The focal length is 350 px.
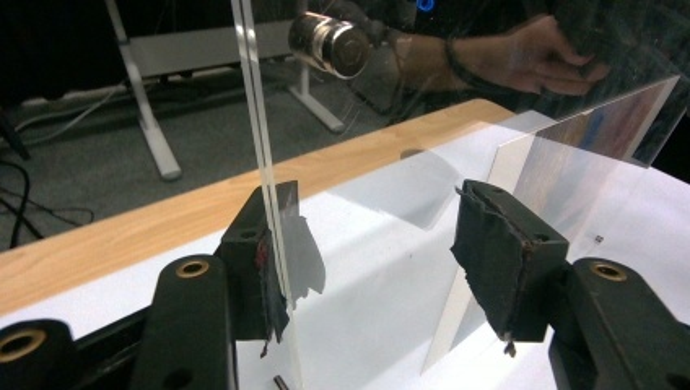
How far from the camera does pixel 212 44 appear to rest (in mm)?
1607

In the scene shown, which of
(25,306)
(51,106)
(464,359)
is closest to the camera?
(464,359)

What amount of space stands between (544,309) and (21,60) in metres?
2.177

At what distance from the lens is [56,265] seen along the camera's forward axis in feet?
1.024

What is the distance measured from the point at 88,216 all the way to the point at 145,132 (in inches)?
19.33

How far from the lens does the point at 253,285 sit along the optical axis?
0.076 metres

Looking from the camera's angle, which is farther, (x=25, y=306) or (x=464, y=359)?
(x=25, y=306)

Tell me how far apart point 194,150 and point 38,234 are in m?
0.607

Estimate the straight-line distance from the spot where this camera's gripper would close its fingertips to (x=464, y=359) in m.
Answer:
0.196

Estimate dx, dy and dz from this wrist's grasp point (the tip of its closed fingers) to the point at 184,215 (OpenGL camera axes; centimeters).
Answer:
(-17.9, -1.9, -26.1)

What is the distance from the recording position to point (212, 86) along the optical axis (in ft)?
6.421

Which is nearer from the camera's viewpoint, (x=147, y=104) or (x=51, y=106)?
(x=147, y=104)

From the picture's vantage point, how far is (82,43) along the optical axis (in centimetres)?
162.5

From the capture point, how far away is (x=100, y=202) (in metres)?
1.243

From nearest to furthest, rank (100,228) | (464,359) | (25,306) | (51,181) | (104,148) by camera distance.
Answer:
(464,359) → (25,306) → (100,228) → (51,181) → (104,148)

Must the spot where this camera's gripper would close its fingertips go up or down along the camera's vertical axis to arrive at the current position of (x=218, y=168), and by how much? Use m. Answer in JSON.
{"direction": "up", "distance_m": 0.113}

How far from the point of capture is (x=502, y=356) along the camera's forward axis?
0.259 m

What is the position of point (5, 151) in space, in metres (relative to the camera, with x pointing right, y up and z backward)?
(-1.362, 0.175, -1.409)

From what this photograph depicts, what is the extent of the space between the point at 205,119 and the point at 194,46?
32.9cm

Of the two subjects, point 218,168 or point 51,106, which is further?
point 51,106

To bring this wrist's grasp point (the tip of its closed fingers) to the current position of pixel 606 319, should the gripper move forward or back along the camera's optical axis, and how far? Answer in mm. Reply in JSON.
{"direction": "back", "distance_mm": 56}

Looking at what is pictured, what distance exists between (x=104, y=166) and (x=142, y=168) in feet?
0.471

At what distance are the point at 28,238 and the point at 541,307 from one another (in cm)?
149.1

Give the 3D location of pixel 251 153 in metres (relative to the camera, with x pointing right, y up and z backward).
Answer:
(-0.404, 0.181, -1.524)

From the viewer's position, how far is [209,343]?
0.054m

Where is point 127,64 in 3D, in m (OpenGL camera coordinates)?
(-0.844, 0.510, -1.361)

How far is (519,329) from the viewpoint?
7.6 centimetres
